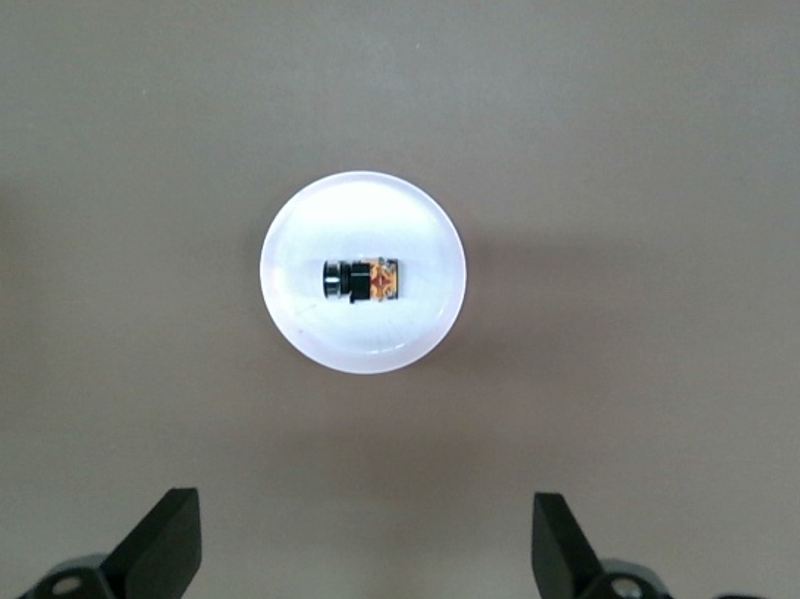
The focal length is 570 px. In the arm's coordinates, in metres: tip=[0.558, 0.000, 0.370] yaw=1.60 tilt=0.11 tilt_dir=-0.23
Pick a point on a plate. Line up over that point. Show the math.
Plate: at (354, 216)
Where the gripper would land: (404, 276)
Error right in the picture ≈ -0.043 m
Error up in the picture ≈ 0.055 m
Picture right, in the arm's axes = (cos(yaw), sin(yaw)) = (cos(1.60), sin(1.60)) = (-0.029, 1.000)
Picture up, in the arm's axes = (-sin(yaw), cos(yaw)) = (-1.000, -0.029)
Move = error right * picture right + error up * picture up = -0.043 * (-0.029, 1.000) + 0.055 * (-1.000, -0.029) = (-0.054, -0.045) m
Goal = tip + move = (0.558, 0.000) + (-0.054, -0.045) = (0.504, -0.045) m
Distance to move = sqrt((-0.054)^2 + (-0.045)^2) = 0.070 m
Lined up before the move (within 0.02 m)? 0.070 >= 0.02, so no
